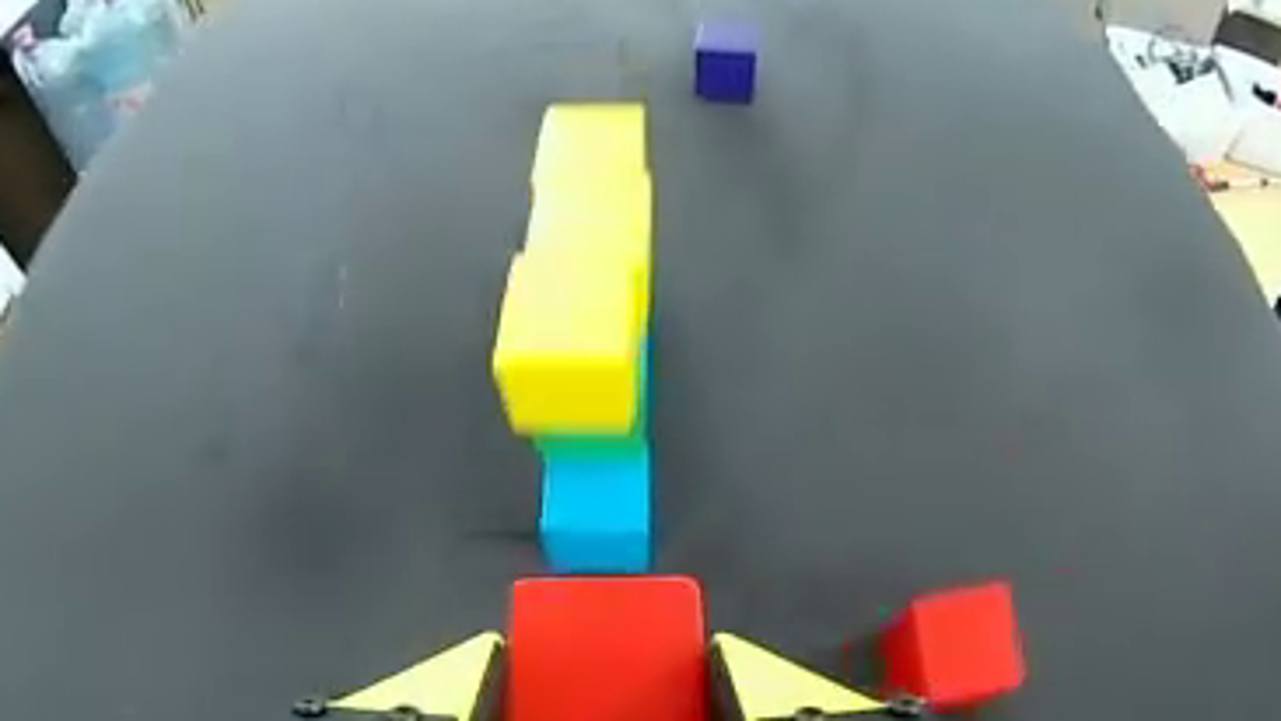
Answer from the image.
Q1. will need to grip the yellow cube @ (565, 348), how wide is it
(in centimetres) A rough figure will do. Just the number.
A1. 3

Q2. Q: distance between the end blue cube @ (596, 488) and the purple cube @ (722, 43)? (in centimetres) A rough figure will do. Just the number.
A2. 24

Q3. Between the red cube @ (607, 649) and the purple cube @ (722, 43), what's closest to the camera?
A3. red cube

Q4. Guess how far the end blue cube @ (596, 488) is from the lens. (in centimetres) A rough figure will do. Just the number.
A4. 21

